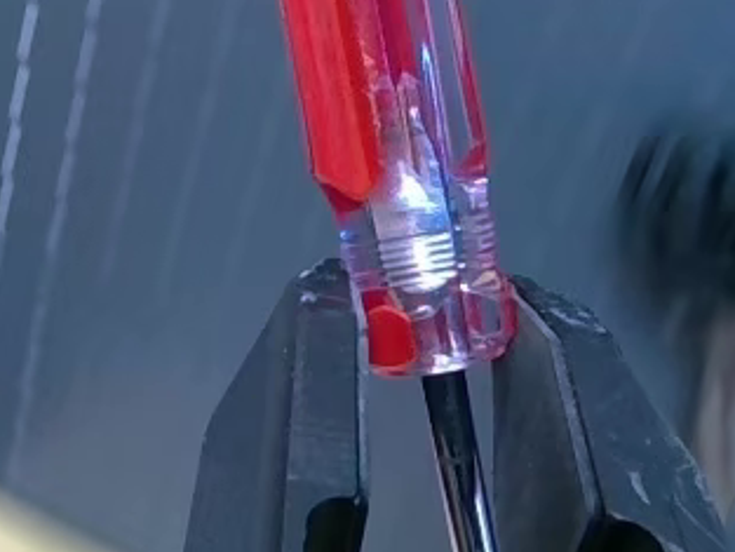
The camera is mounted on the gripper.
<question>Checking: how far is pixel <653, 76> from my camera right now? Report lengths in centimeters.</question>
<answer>26.1 cm</answer>
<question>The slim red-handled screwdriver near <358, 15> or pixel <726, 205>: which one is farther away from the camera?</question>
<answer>pixel <726, 205></answer>
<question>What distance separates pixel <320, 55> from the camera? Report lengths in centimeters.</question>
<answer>10.9 cm</answer>
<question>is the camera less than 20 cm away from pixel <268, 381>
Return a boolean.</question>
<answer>true</answer>
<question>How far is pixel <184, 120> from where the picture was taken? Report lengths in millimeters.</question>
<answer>315 mm</answer>
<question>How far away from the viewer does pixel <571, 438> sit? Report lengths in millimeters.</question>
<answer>91 mm</answer>
